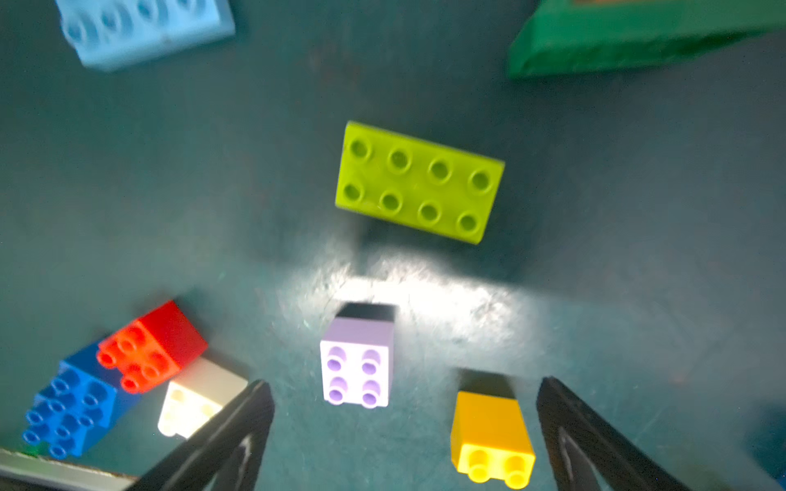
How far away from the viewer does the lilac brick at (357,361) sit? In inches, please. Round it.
About 5 inches
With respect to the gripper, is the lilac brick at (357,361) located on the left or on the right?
Left
